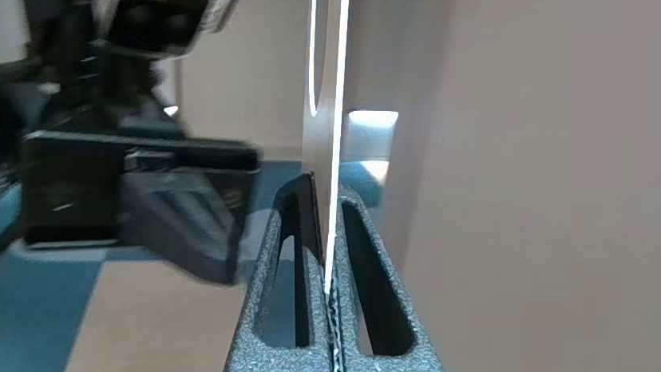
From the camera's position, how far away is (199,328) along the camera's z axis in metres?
1.246

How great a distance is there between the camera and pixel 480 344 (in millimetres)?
561

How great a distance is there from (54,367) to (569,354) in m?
1.100

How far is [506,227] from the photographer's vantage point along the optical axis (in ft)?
1.698

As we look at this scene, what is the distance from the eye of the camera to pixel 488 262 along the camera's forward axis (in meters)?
0.555

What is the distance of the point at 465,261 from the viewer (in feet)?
2.020

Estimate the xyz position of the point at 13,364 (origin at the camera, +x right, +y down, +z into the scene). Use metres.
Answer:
(-0.741, 0.416, 1.093)

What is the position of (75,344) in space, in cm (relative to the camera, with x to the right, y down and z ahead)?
(-62.5, 38.7, 117.0)

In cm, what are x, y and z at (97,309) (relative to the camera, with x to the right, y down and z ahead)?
(-63.3, 33.4, 131.4)

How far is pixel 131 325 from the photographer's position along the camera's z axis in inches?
49.21

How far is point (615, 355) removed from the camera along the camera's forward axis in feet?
1.148

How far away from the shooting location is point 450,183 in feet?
2.238

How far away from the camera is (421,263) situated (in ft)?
2.597
